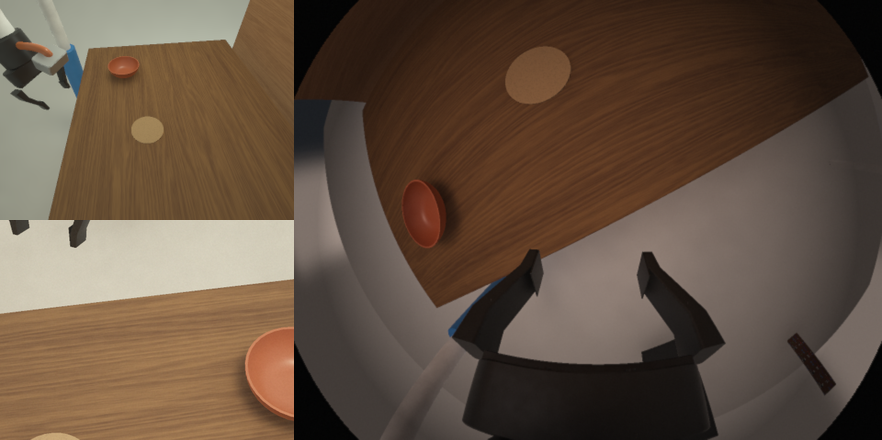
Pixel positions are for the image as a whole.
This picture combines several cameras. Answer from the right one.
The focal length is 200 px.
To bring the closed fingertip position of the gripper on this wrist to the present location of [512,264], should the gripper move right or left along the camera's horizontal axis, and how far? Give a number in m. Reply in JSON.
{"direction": "left", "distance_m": 0.128}

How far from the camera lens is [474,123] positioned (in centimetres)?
25.3

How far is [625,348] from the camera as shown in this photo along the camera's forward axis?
1.17 m

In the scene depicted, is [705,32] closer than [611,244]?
Yes

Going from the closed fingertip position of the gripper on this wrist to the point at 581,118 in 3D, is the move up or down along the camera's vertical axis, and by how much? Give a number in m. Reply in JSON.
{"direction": "up", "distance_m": 0.167}

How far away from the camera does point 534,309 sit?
1143 millimetres

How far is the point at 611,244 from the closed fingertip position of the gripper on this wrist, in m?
0.85

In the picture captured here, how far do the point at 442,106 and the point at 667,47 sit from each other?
15.31 inches

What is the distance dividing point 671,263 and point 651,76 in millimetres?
942

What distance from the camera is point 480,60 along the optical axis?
0.22m

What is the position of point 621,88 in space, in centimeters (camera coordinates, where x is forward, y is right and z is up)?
(22.4, 4.5, 17.8)

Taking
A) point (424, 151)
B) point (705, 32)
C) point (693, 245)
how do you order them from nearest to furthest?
point (705, 32)
point (424, 151)
point (693, 245)

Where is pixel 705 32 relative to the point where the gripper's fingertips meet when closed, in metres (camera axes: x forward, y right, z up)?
(0.038, 0.189, 0.337)

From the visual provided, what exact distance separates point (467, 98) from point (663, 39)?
32.6cm

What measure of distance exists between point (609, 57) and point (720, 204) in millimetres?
933

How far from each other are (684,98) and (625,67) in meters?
0.09

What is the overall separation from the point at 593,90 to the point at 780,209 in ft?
4.37

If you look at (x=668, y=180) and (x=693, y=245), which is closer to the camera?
(x=668, y=180)

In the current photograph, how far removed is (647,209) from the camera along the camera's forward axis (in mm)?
914

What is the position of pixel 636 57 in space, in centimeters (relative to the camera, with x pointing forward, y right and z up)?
(20.8, 6.8, 23.1)

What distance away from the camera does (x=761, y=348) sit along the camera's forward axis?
111.3cm

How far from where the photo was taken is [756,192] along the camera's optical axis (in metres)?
0.82

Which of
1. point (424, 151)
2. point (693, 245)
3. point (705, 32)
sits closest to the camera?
point (705, 32)

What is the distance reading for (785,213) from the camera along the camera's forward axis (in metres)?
0.81

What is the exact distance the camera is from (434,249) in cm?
32.6

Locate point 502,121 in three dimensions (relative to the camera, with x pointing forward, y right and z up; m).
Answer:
(0.250, -0.128, 0.147)
